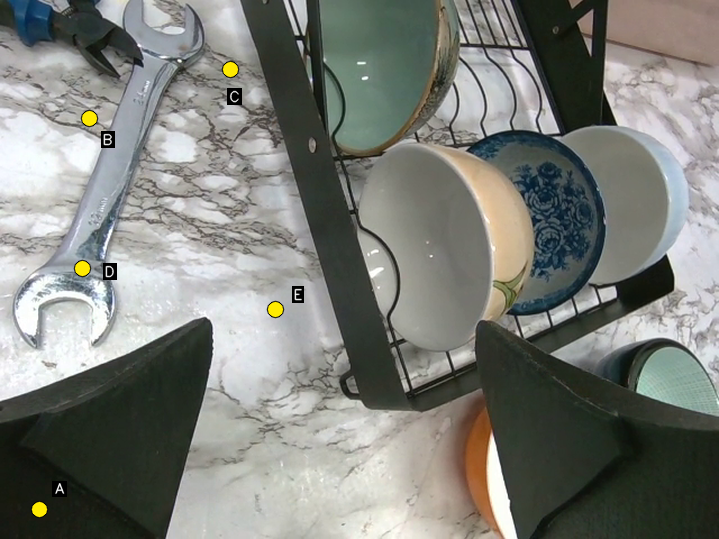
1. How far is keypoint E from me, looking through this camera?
It's about 0.275 metres away.
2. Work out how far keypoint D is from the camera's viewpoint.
0.227 metres or so.
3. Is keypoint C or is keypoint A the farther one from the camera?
Keypoint C is more distant.
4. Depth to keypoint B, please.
Maybe 0.250 metres.
